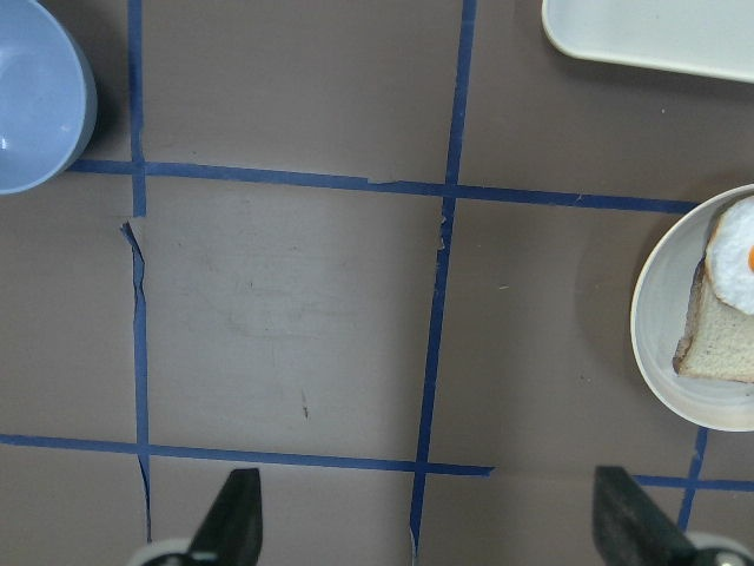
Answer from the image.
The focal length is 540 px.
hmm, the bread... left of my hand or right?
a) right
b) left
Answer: a)
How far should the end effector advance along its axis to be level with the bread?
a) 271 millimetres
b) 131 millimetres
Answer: a)
